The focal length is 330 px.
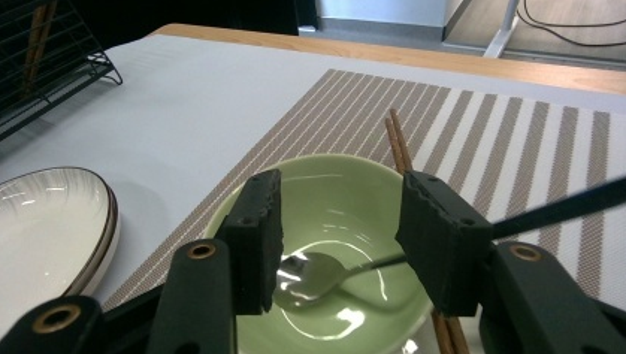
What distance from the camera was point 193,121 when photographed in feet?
1.260

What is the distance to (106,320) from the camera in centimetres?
6.0

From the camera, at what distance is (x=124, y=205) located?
0.306m

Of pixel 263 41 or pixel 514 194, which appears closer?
pixel 514 194

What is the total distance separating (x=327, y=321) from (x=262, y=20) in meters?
1.641

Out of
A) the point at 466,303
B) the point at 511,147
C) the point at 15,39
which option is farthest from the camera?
the point at 15,39

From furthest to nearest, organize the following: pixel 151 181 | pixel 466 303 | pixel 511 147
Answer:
1. pixel 151 181
2. pixel 511 147
3. pixel 466 303

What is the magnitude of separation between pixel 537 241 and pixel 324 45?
0.401 m

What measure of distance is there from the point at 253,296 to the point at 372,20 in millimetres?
1977

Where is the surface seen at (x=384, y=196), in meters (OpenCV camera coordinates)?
(0.042, 0.011, 0.189)

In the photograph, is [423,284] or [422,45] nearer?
[423,284]

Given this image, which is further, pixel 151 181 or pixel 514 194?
pixel 151 181

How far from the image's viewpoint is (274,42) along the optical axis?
545 mm

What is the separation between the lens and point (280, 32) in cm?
157.4

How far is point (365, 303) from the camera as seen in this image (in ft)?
0.625

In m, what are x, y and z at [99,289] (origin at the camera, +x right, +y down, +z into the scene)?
(-0.164, 0.086, 0.247)

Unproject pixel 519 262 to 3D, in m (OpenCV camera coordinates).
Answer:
(0.041, 0.017, 0.064)

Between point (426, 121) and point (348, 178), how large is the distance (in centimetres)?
15.7

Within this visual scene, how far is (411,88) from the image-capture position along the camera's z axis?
0.359 meters

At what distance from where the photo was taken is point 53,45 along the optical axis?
44.6cm

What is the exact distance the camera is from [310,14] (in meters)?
1.960

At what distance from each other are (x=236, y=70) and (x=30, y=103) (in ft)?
0.938

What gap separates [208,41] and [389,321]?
1.725ft
